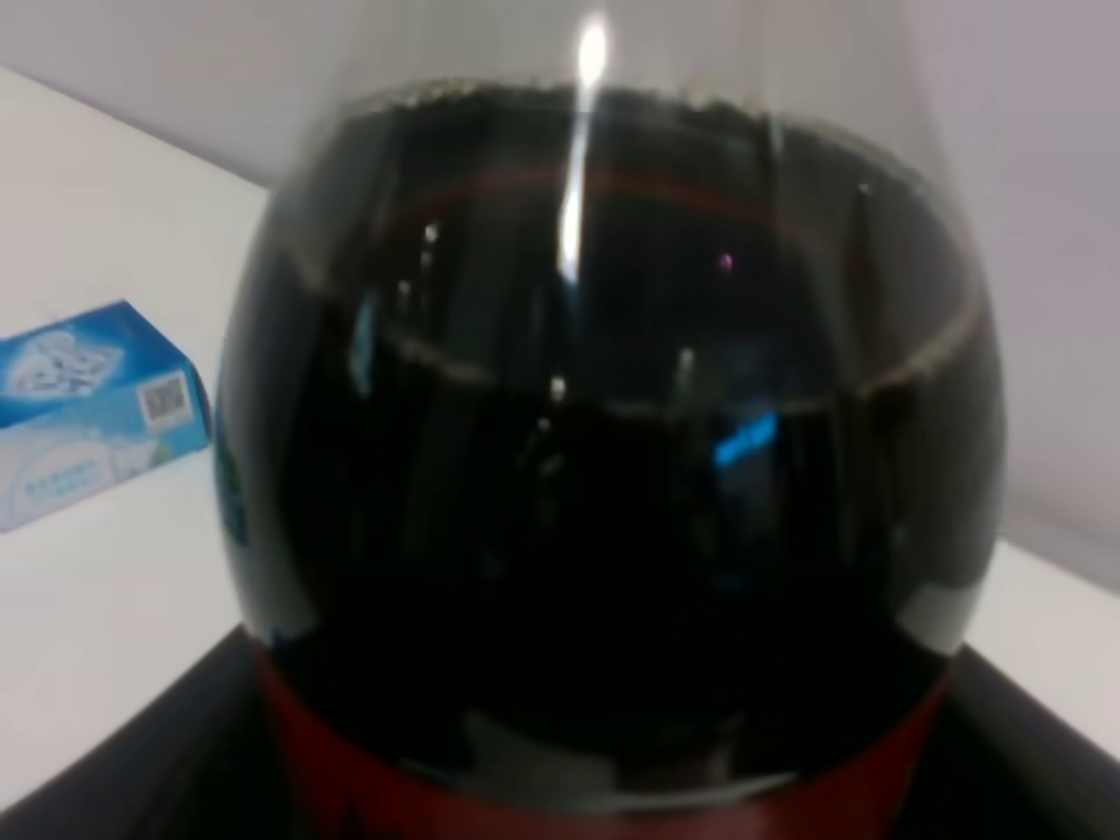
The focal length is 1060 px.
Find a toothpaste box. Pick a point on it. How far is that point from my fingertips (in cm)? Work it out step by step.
Where the fingertips would meet: pixel (585, 686), depth ~ 12.0 cm
Toothpaste box: pixel (102, 403), depth ~ 38.7 cm
Forward = object depth - fingertip depth = 38.7 - 12.0 = 26.7 cm
Right of the fingertips ~ -16.8 cm
Down from the fingertips ~ -3.6 cm
Straight-line distance = sqrt(forward**2 + right**2 + down**2) = sqrt(26.7**2 + (-16.8)**2 + (-3.6)**2) = 31.8 cm
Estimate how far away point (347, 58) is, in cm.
51.5
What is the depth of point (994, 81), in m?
0.36
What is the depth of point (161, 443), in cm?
41.5
